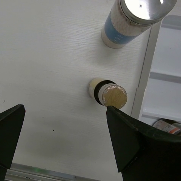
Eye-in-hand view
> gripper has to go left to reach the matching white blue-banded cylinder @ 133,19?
no
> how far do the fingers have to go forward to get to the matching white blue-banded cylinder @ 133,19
Around 8.4 centimetres forward.
